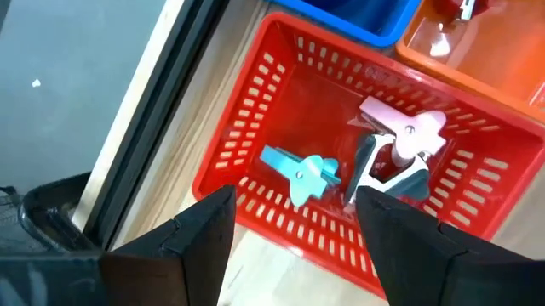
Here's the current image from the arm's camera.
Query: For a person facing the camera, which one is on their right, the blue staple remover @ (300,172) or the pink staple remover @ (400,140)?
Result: the blue staple remover
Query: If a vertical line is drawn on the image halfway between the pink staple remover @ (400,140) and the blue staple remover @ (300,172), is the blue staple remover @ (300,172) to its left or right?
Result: left
